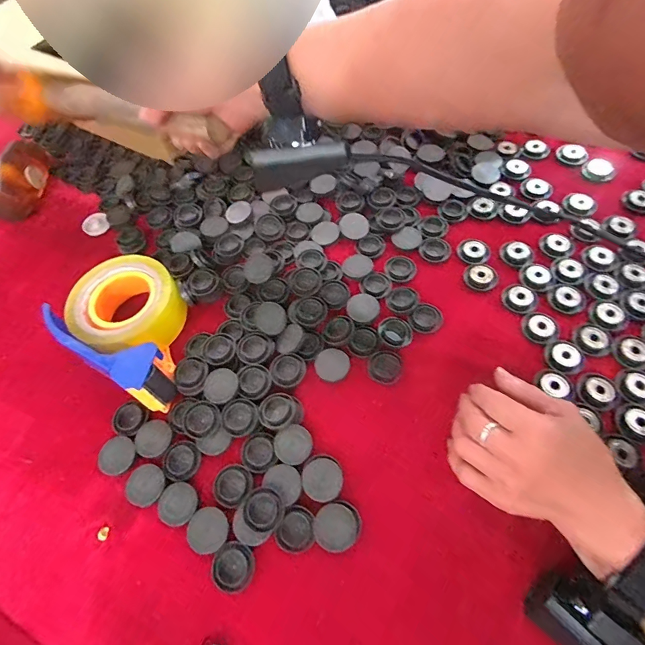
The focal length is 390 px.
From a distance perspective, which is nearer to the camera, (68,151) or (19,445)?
(19,445)

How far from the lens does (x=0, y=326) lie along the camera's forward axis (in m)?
0.44

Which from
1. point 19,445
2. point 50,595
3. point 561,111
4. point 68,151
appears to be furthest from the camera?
point 68,151

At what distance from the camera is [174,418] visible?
358 millimetres

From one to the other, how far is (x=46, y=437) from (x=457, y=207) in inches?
19.81

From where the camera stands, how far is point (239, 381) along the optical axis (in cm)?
36.3

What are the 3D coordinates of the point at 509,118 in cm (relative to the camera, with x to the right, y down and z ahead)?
(10.9, -11.9, 22.8)

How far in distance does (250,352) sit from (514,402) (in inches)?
9.13

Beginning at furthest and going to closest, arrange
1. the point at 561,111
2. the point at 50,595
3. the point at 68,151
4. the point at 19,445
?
the point at 68,151, the point at 19,445, the point at 50,595, the point at 561,111

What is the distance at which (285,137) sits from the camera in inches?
10.50

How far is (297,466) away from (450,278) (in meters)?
0.24

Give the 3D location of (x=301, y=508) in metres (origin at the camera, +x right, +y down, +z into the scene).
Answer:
(-0.017, 0.149, 0.313)

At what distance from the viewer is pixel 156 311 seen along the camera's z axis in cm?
39.0

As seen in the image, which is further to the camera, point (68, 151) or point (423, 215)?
point (68, 151)

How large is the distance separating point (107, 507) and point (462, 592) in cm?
29.7

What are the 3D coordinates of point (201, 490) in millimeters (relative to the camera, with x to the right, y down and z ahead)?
(-102, 143, 330)

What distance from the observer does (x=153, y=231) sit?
18.53 inches

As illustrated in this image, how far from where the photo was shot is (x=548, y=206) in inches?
17.64

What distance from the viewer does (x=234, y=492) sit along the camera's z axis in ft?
1.06

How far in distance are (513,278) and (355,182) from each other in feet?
0.70

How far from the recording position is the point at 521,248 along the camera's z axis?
0.42 m

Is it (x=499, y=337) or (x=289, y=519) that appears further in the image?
(x=499, y=337)

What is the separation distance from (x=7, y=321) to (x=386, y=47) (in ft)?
1.58
